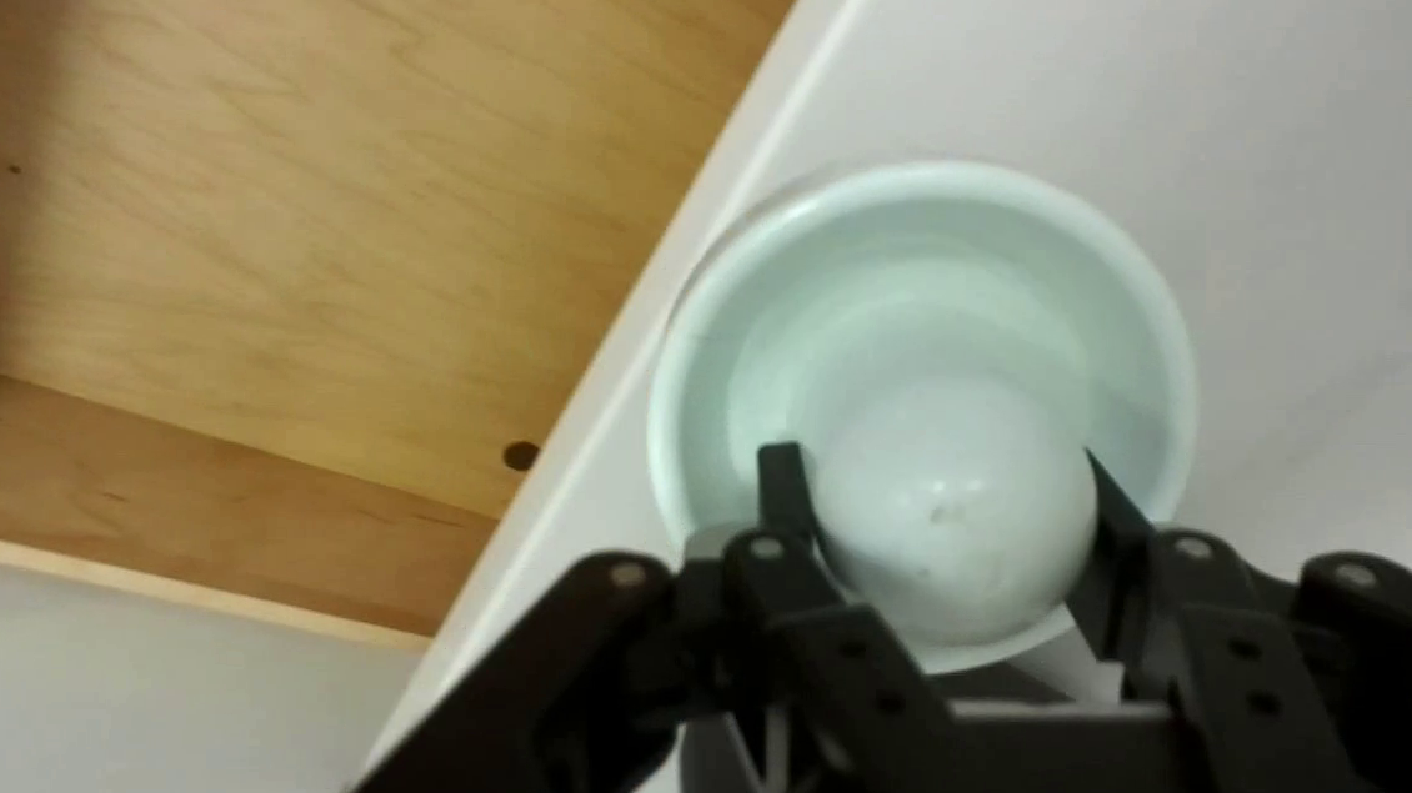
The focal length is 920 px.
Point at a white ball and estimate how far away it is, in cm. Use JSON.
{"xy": [951, 523], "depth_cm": 13.0}
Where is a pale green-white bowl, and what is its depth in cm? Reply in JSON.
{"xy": [694, 351], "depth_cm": 16.2}
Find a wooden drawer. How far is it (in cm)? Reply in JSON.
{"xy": [321, 201], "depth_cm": 38.2}
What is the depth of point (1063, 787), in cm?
8.5
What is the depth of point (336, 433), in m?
0.441
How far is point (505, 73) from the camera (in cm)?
36.7
